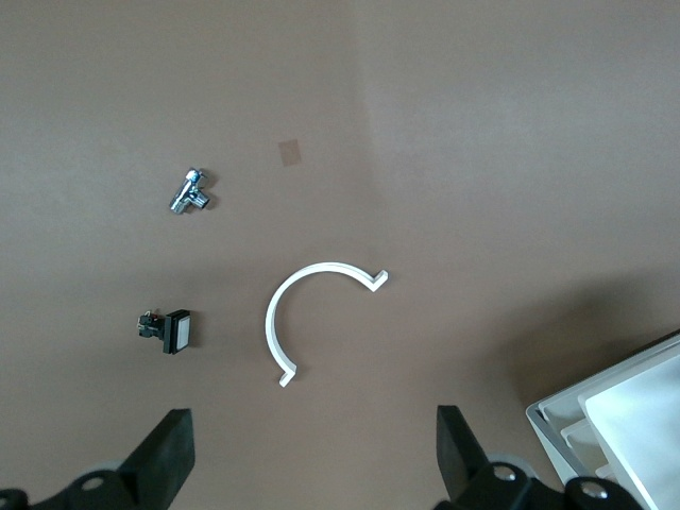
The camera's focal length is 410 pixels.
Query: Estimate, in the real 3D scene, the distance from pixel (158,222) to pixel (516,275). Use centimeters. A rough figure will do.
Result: About 47 centimeters apart.
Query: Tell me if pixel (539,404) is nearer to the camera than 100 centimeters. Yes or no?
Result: yes
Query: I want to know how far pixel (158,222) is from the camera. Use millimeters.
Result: Maybe 526 millimeters.
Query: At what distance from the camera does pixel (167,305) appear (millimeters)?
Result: The depth is 542 millimeters.
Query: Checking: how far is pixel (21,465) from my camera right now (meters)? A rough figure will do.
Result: Approximately 0.57 meters.
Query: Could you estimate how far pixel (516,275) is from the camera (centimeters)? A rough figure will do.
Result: Pixel (516,275) sits about 53 centimeters away.
